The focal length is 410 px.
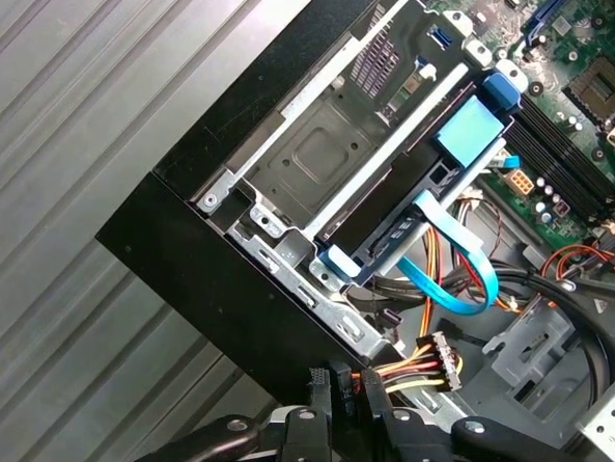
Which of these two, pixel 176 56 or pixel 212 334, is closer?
pixel 212 334

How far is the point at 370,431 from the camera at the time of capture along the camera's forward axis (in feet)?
0.38

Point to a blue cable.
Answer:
(486, 274)

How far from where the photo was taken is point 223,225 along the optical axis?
6.69 inches

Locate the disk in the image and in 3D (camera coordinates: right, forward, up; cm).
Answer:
(399,212), at (4.2, 18.8, 0.9)

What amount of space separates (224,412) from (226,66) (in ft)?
0.95

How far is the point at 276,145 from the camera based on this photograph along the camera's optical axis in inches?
13.13

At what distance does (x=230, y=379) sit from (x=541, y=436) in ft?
0.76

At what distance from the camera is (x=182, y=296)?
16.6 centimetres

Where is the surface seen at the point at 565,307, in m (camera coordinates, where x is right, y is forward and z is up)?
(0.174, 0.270, -0.052)

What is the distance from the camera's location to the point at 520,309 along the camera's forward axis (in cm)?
29.3

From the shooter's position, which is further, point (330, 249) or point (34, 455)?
point (34, 455)

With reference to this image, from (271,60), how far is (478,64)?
0.09 meters

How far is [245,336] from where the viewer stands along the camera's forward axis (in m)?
0.17

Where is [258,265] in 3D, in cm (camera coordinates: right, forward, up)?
(-2.0, 17.2, -1.4)

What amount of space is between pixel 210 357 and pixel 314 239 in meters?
0.20

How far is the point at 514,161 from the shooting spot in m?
0.28

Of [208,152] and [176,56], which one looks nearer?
[208,152]

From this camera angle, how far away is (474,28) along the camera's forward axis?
0.32 metres
